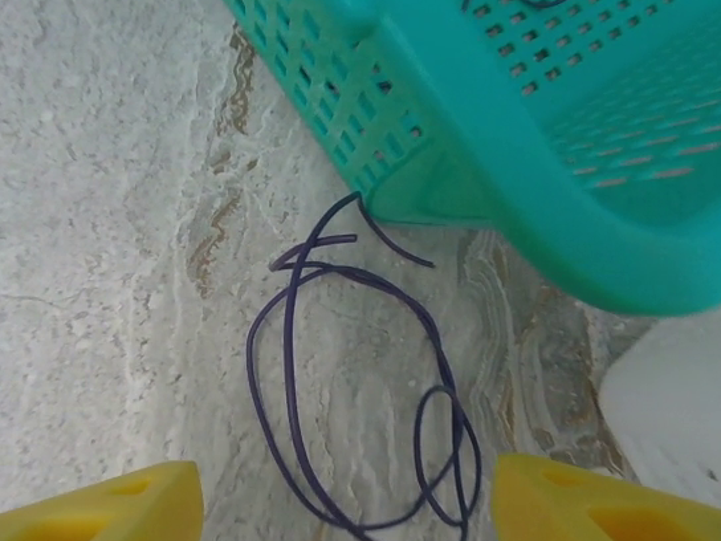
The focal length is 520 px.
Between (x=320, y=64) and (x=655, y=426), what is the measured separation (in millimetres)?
144

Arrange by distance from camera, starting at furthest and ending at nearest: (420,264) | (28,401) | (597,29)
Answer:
1. (597,29)
2. (420,264)
3. (28,401)

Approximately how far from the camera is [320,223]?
170 millimetres

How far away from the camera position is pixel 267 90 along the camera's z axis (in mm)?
172

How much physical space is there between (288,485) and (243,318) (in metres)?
0.052

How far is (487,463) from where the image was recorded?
177 mm

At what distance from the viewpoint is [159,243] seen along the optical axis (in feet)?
0.493

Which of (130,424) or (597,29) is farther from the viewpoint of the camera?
(597,29)

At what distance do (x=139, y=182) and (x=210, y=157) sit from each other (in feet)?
0.074

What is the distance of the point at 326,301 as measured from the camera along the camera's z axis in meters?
0.166

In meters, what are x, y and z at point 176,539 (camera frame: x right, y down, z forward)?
(-0.029, 0.043, 0.080)

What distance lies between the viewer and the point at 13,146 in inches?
5.53

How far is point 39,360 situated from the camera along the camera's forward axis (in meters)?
0.133

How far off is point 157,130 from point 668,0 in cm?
24.6

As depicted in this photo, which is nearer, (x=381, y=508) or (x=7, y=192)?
(x=7, y=192)

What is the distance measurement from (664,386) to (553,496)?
4.23 inches

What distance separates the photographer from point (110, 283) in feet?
0.470

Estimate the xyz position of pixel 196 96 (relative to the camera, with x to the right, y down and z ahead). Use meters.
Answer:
(-0.052, -0.055, 0.163)

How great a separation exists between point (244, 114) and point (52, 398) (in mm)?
101

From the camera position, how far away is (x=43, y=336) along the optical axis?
5.29 inches

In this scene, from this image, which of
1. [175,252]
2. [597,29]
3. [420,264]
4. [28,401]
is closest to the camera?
[28,401]

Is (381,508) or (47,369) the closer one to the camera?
(47,369)

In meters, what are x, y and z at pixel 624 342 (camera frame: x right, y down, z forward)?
(0.106, 0.029, 0.210)
